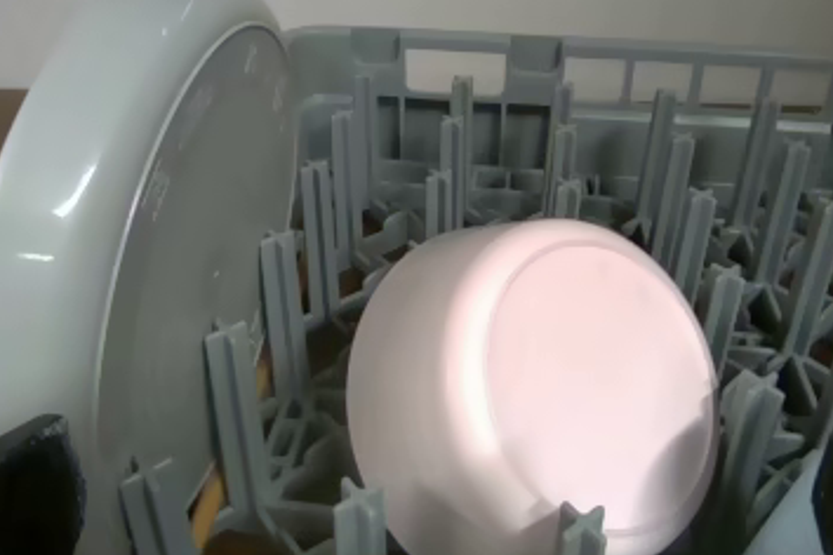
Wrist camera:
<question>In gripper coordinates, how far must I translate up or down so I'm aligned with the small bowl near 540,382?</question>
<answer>down 7.5 cm</answer>
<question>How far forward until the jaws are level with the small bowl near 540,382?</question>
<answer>10.6 cm</answer>
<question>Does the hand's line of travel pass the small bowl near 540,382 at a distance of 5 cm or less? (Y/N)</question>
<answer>N</answer>
